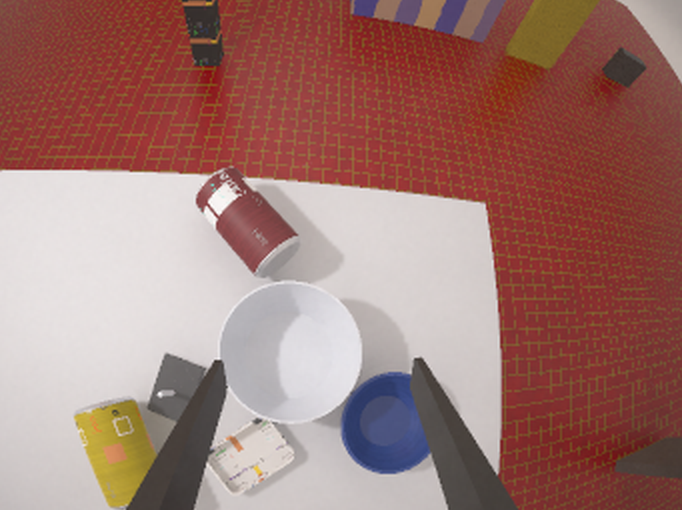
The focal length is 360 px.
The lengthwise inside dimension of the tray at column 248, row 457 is 3 inches.
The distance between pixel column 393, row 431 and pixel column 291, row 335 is 6 inches.
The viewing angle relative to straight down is 21 degrees.
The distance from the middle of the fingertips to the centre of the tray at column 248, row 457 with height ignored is 4 inches.
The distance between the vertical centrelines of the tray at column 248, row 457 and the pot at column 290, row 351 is 5 inches.
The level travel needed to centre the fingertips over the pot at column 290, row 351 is 1 inch.
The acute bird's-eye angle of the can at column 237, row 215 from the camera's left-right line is 46 degrees.
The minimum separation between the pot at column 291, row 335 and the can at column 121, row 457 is 4 inches.
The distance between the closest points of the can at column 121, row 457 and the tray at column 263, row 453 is 2 inches.
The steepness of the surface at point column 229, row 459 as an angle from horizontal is 0 degrees.
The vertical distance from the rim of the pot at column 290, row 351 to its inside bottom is 2 inches.
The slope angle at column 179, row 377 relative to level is 0 degrees.
